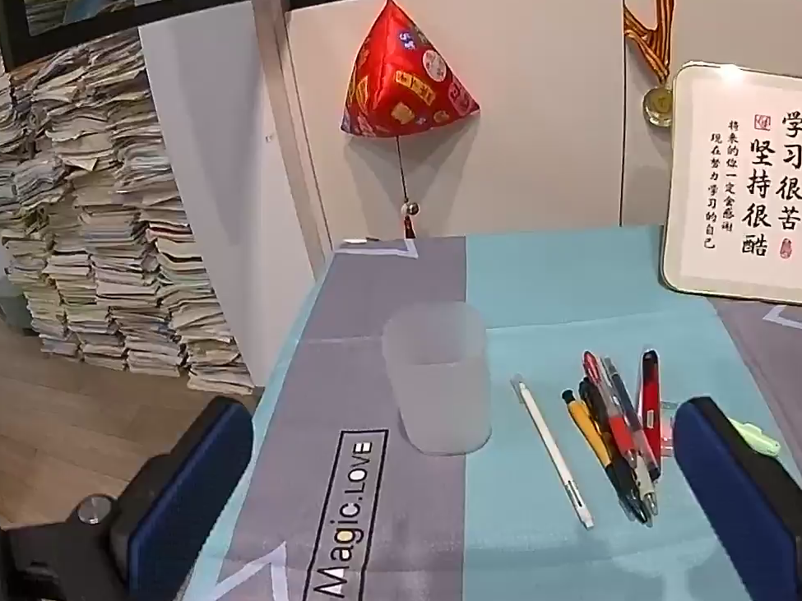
Question: Were both items moved onto the same ray from the camera without changing their distances, which would be the occluded one, the red ornament at x=405, y=90 or the frosted plastic cup at x=432, y=412? Answer in JSON.
Answer: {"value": "the red ornament"}

Question: If the image were flipped only top to bottom, which side of the red ornament at x=405, y=90 would the white pen at x=528, y=401 be on, left or right? Answer in JSON.
Answer: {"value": "right"}

Question: Suppose a radar at the camera lens pinged once. Would the echo off the red ornament at x=405, y=90 arrive before the echo off the white pen at x=528, y=401? Answer in JSON.
Answer: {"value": "no"}

Question: If this photo were printed and then turned round through a full circle, which side would the white pen at x=528, y=401 be on, left or right? Answer in JSON.
Answer: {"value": "right"}

Question: If you crop this photo a little at a time from the bottom edge, which of the white pen at x=528, y=401 or the red ornament at x=405, y=90 gets cut off first? Answer in JSON.
Answer: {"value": "the white pen"}

